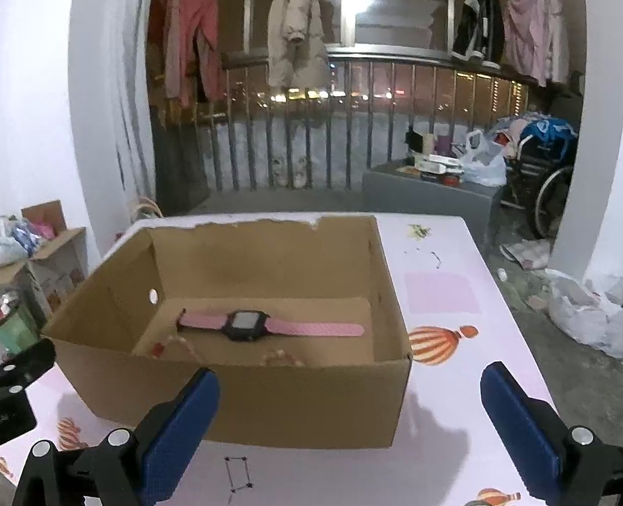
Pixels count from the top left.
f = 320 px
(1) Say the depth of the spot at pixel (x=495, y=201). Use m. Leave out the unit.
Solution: 1.120
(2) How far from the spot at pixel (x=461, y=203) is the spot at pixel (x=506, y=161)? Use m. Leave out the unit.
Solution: 0.593
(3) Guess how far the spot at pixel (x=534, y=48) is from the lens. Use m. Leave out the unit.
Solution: 1.316
